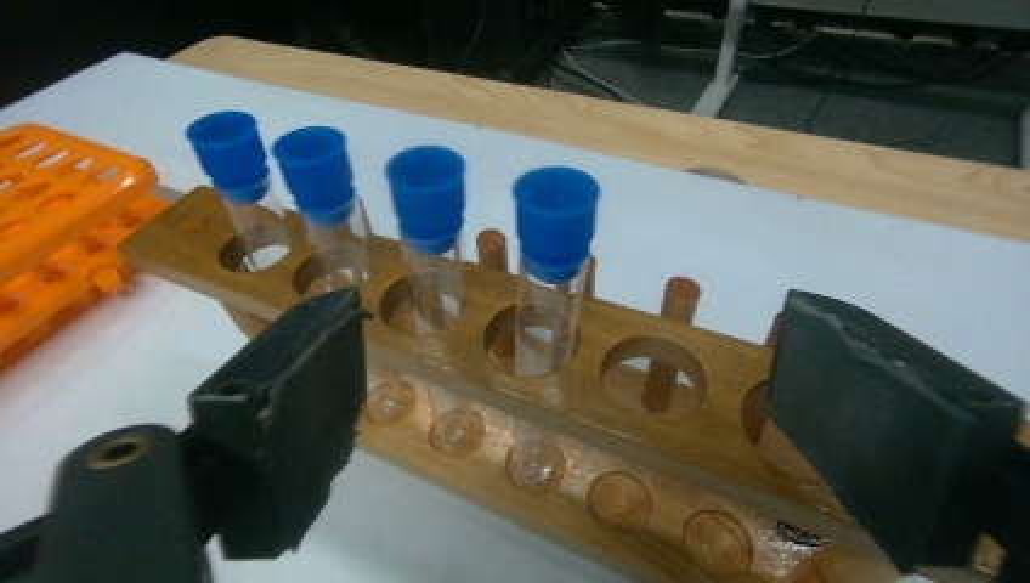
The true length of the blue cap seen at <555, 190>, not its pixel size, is 0.023 meters.
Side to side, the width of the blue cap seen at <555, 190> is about 0.014 meters.
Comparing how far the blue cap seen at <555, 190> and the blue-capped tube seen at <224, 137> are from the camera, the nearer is the blue cap.
